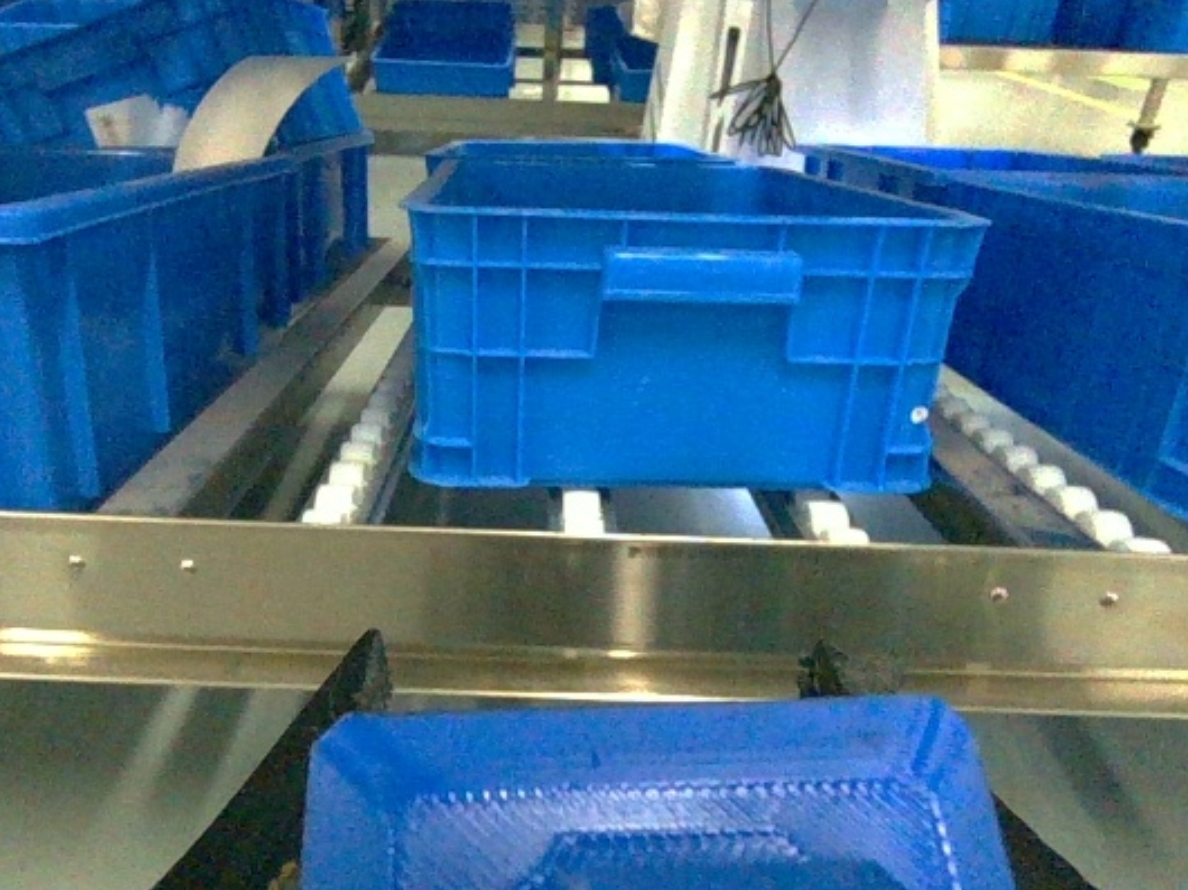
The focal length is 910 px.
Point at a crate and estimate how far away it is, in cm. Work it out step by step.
Location: (689, 341)
Edges: (414, 313), (952, 319)
Apparent size = sqrt((952 - 414)^2 + (319 - 313)^2) = 538 px
Physical size: about 29.7 cm
Depth = focal length * physical size / apparent size = 910 * 29.7 / 538 = 50.2 cm
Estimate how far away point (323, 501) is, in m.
0.54
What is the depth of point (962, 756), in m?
0.07
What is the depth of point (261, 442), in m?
0.59
